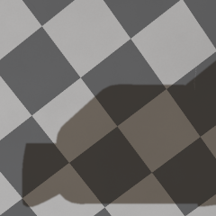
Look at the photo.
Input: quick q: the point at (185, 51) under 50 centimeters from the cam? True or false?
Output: true
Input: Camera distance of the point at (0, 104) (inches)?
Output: 7.9 inches
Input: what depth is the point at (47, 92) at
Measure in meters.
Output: 0.203 meters
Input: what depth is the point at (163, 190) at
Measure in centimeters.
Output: 21.8 centimeters
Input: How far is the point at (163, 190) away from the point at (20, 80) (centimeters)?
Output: 10.5 centimeters
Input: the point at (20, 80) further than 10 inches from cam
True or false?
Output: false
